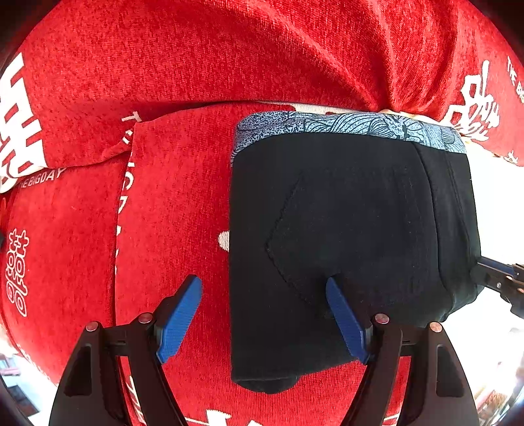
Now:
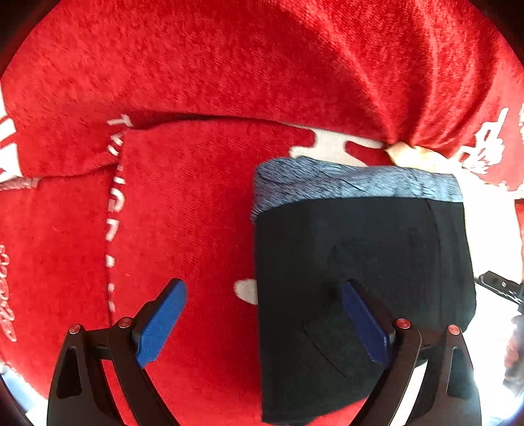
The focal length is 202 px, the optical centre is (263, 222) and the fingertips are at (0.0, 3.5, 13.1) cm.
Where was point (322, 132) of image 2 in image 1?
[300, 106]
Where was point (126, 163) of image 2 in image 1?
[135, 148]
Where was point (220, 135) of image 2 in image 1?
[209, 116]
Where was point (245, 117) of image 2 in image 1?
[228, 100]
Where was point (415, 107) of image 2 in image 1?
[379, 66]
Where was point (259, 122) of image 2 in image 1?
[242, 103]
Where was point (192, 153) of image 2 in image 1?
[187, 133]
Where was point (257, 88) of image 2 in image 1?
[231, 73]
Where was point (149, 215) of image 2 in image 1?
[153, 187]
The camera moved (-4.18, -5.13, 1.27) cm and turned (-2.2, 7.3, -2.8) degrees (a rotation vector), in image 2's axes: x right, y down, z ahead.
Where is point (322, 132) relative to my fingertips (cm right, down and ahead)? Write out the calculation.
Match in image 1: (300, 106)
Lens distortion: significant, but it mostly cancels in the depth
Corrected for the turn = (300, 106) rotated by (2.2, -7.3, 2.8) degrees = (280, 99)
Disparity in x = 280 - 322 = -42 px
Pixels from centre = 280 - 263 = 17 px
Depth = (focal length × move right - pixels from centre × move ahead) / disparity = (202 × (-4.18) - 17 × 1.27) / (-42) = (-844.36 - 21.59) / (-42) = -865.95 / (-42) = 20.6 cm
Right of the camera ≈ 6.7 cm
Down from the camera ≈ -10.2 cm
Offset = (right, down, depth) - fingertips = (6.7, -10.2, 20.6) - (0.0, 3.5, 13.1) = (6.7, -13.7, 7.5) cm
Between the fingers? no
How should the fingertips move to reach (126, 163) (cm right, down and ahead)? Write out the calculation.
Match in image 1: (135, 148)
Lens distortion: too large to triangulate
Estimated depth ≈ 18.7 cm
Right of the camera ≈ -15.8 cm
Down from the camera ≈ -6.9 cm
Offset = (right, down, depth) - fingertips = (-15.8, -6.9, 18.7) - (0.0, 3.5, 13.1) = (-15.8, -10.4, 5.6) cm
Between the fingers? no
